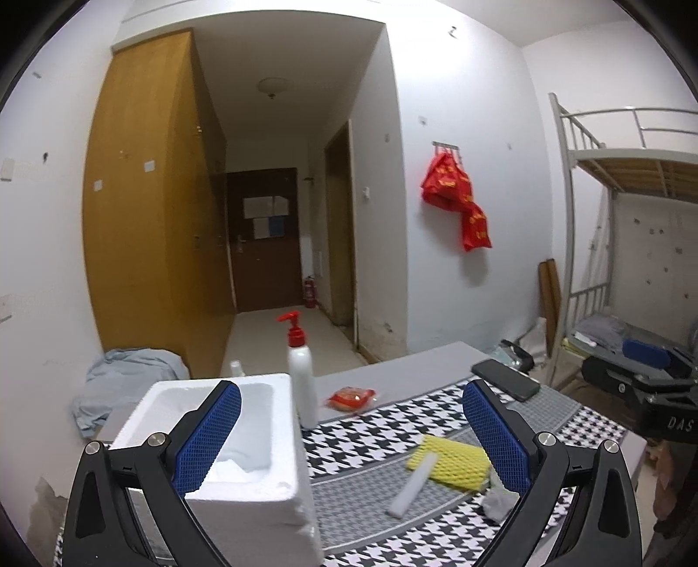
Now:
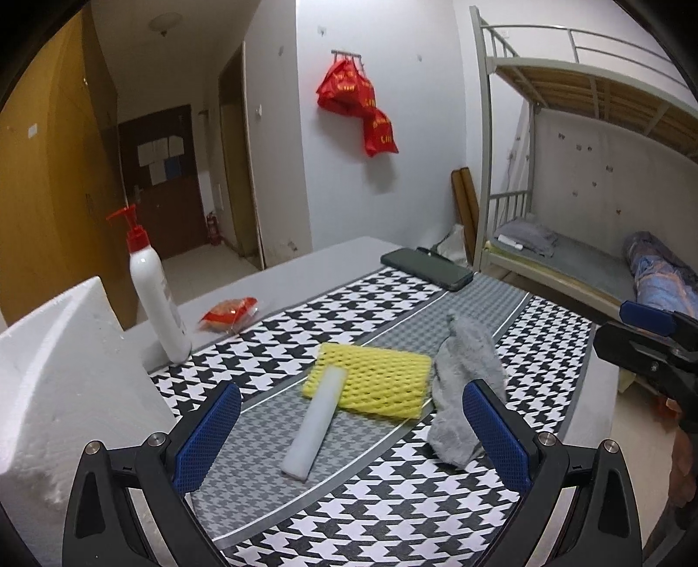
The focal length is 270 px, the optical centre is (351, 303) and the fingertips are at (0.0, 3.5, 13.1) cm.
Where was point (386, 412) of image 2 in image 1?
[459, 484]
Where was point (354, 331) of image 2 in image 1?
[445, 427]
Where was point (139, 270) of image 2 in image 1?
[298, 360]
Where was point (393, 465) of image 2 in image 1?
[456, 516]
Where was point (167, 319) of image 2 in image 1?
[312, 400]
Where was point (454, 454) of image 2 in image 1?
[495, 513]
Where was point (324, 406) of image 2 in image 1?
[421, 476]
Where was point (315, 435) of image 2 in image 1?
[412, 493]
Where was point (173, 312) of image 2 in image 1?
[315, 394]
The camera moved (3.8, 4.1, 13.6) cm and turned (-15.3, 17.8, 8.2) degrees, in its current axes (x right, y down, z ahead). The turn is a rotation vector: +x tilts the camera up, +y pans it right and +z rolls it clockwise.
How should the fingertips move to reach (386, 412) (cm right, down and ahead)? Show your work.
Same point in image 1: (459, 484)
Lens distortion: too large to triangulate
Depth by eye: about 21.2 cm
Right of the camera: about 3.0 cm
Down from the camera: about 9.2 cm
From the fingertips = (right, down, depth) - fingertips = (3.0, 9.2, 21.2) - (0.0, 3.5, 13.1) = (3.0, 5.7, 8.1) cm
Between the fingers? no
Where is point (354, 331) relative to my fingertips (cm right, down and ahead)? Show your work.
Same point in image 1: (445, 427)
Lens distortion: too large to triangulate
Depth by eye: about 32.7 cm
Right of the camera = (x - centre x) * depth / focal length = (354 - 351) * 32.7 / 270 = 0.4 cm
Down from the camera = (y - centre y) * depth / focal length = (331 - 303) * 32.7 / 270 = 3.4 cm
From the fingertips = (right, down, depth) - fingertips = (0.4, 3.4, 32.7) - (0.0, 3.5, 13.1) = (0.4, -0.1, 19.6) cm
Between the fingers? no
